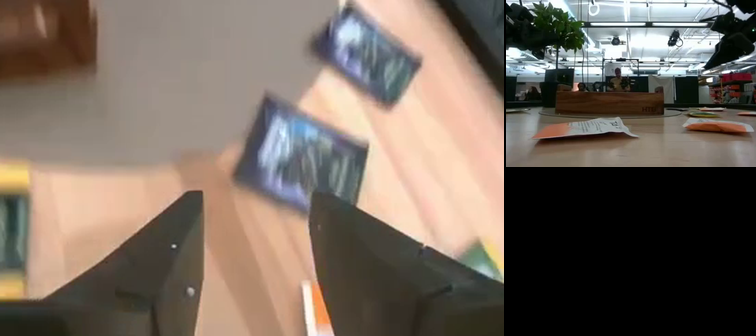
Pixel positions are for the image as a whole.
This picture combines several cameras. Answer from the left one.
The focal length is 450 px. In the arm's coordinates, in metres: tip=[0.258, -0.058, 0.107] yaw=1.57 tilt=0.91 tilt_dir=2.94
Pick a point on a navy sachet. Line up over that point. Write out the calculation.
Navy sachet: pixel (303, 154)
Where the gripper would land: (179, 298)
Offset right in the image ≈ 0.072 m
Offset up in the image ≈ 0.086 m
Image right, in the arm's axes = (cos(yaw), sin(yaw)) = (cos(1.57), sin(1.57)) = (0.001, 1.000)
Image up, in the arm's axes = (-sin(yaw), cos(yaw)) = (-1.000, 0.001)
Move = offset right × image right + offset up × image up = 0.072 × (0.001, 1.000) + 0.086 × (-1.000, 0.001) = (-0.086, 0.072) m
New position = tip + move = (0.258, -0.058) + (-0.086, 0.072) = (0.172, 0.014) m
Length of the move = √((-0.086)² + 0.072²) = 0.112 m
Lined up before moving (within 0.02 m)? 0.112 ≥ 0.02, so no
